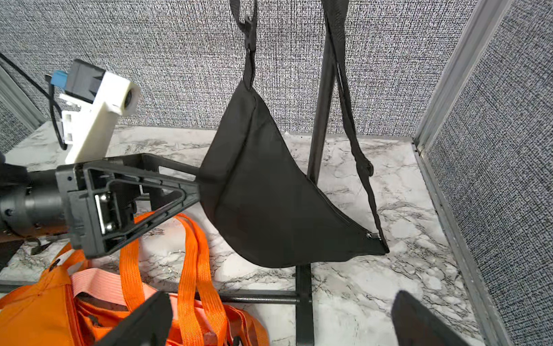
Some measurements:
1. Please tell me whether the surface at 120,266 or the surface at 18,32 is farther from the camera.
the surface at 18,32
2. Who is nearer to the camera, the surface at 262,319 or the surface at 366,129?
the surface at 262,319
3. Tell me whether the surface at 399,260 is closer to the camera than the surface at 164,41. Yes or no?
yes
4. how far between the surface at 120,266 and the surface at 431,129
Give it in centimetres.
roughly 74.4 cm
